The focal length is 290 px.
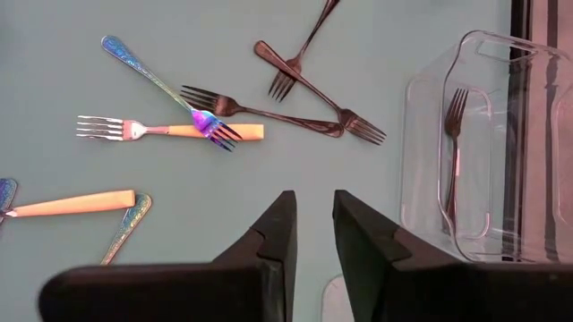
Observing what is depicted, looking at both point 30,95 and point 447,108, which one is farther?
point 447,108

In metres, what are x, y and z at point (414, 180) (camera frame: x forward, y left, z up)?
(0.408, -0.181, -0.026)

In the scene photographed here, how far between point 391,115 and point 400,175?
0.280 feet

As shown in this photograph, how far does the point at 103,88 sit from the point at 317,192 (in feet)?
0.929

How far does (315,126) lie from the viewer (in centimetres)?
38.3

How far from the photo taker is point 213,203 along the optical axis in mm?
347

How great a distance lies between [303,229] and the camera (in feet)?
1.203

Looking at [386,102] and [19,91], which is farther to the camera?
[386,102]

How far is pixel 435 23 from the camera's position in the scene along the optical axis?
0.444 m

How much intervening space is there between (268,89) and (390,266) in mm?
338

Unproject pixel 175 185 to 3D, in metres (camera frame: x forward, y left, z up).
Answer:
(0.339, 0.129, -0.028)

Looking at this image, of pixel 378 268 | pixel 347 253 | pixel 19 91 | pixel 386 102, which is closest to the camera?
pixel 378 268

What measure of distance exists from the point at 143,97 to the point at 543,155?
57.6cm

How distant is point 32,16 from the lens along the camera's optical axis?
12.87 inches

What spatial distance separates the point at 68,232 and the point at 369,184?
35.9 cm

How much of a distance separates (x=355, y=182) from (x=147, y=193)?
0.258m

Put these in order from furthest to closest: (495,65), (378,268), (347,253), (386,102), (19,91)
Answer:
(495,65), (386,102), (19,91), (347,253), (378,268)

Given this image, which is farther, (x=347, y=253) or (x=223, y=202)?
(x=223, y=202)

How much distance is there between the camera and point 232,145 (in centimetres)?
35.6

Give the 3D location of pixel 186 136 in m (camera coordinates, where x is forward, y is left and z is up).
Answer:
(0.340, 0.116, 0.030)

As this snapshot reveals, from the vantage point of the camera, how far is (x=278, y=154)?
37.0 cm

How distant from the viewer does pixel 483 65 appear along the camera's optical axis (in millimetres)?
454

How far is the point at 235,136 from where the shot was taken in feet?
1.151
